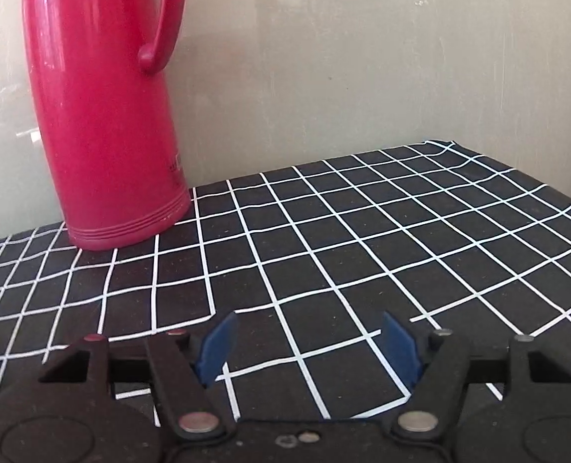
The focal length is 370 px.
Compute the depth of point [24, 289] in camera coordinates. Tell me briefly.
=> The distance between the lens and point [24, 289] is 25.3 cm.
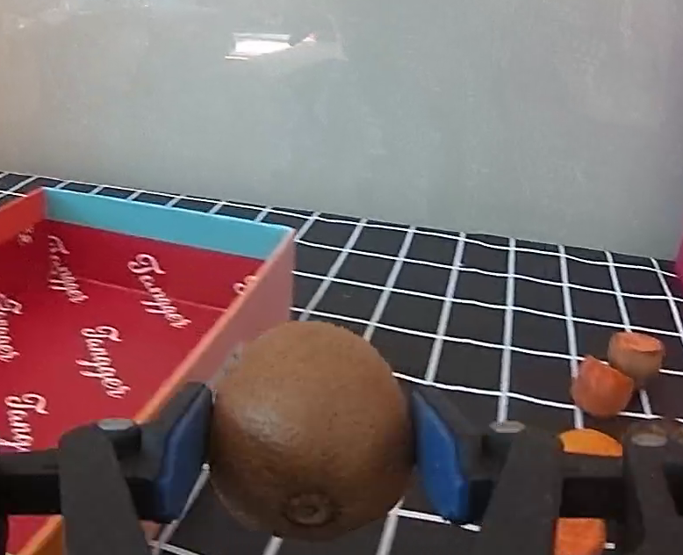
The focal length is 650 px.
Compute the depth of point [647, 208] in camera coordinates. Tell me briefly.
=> The distance between the lens and point [647, 208] is 49.2 cm.
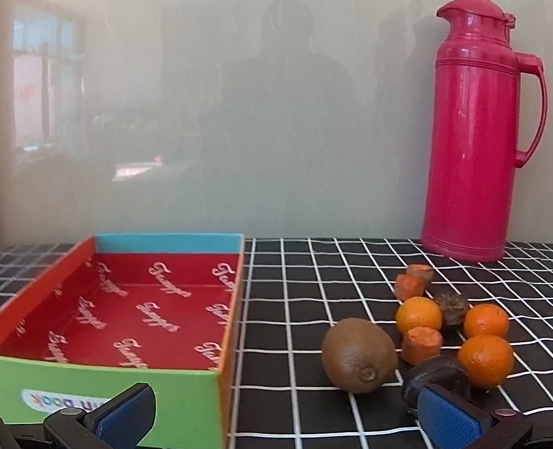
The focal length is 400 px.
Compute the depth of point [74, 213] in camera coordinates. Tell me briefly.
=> The distance between the lens and point [74, 213] is 60.6 cm.
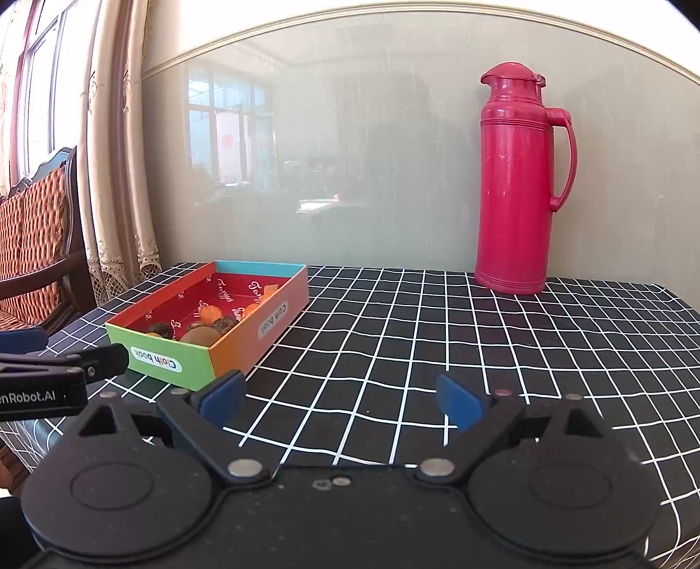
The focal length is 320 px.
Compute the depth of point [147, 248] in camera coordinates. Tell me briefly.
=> The distance between the lens and point [147, 248] is 70.8 cm.
